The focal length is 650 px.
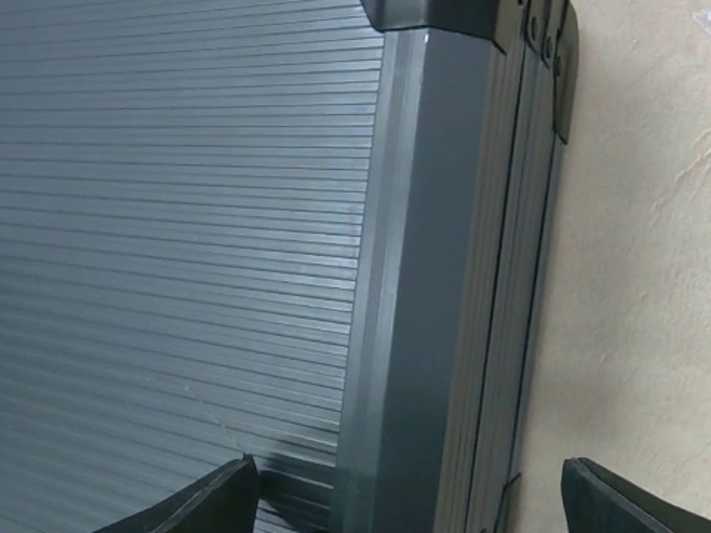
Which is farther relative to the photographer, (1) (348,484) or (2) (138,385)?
(2) (138,385)

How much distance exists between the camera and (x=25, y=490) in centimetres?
19.0

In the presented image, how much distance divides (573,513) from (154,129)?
0.14 metres

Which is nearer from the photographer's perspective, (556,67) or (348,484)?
(348,484)

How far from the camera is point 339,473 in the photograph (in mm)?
140

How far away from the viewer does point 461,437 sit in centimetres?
14.3

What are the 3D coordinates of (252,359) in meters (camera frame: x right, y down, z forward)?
(-0.024, 0.022, 0.156)

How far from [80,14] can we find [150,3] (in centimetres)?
2.7

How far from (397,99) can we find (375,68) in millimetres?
12

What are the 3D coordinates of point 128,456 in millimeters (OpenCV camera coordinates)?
(-60, 50, 173)

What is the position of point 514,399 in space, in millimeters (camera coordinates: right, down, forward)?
(49, 41, 192)

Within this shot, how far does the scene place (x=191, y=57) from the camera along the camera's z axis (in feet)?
0.58

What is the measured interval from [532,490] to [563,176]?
11.1 centimetres

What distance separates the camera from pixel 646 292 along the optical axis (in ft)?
0.67

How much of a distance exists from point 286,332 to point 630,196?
129 mm

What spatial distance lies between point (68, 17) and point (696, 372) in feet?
0.73

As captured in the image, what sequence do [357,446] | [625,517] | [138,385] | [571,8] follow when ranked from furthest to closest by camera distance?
[571,8] > [138,385] > [357,446] > [625,517]

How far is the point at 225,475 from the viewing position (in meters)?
0.12

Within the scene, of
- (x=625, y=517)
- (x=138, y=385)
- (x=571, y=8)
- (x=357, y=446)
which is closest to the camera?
(x=625, y=517)

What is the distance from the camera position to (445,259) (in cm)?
13.4

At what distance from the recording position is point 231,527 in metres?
0.12

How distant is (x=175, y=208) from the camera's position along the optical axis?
17.3 centimetres

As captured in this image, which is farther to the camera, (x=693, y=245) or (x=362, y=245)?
(x=693, y=245)
